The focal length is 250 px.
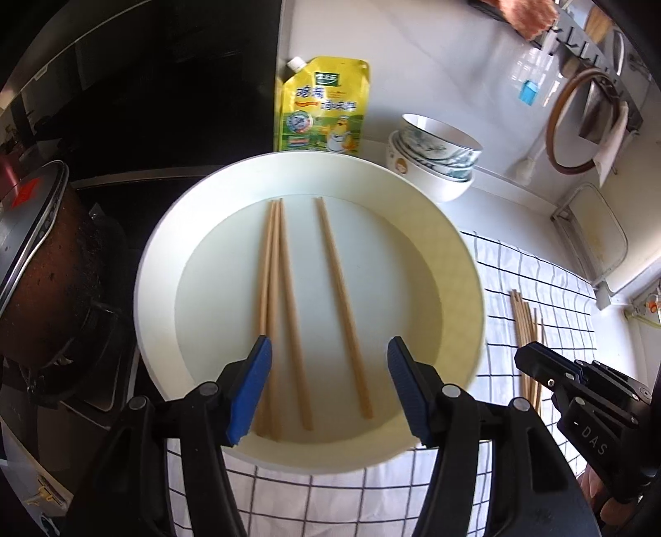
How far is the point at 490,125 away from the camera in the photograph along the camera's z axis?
12.58 inches

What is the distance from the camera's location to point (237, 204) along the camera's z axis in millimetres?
261

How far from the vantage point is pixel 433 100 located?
0.30 meters

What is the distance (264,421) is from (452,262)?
0.22 meters

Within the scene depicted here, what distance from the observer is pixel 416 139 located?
0.26m

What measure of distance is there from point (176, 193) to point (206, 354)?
0.25 m

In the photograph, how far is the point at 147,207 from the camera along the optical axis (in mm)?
286

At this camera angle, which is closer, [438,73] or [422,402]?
[422,402]

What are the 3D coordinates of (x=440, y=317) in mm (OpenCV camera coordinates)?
(112, 41, 239)

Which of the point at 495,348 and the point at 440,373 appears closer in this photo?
the point at 440,373

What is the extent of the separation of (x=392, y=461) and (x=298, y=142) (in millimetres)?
419

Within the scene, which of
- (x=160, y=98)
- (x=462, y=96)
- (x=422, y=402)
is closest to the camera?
(x=422, y=402)

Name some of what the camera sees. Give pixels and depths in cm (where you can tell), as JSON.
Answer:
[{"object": "lid", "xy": [22, 217]}, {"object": "white basin", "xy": [151, 298], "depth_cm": 16.2}]

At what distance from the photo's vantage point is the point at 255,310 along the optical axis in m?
0.21

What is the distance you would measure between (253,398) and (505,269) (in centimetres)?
37.9

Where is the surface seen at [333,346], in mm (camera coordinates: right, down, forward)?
(3, 59, 209)

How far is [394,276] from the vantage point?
0.26m

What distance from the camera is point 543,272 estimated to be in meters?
0.32
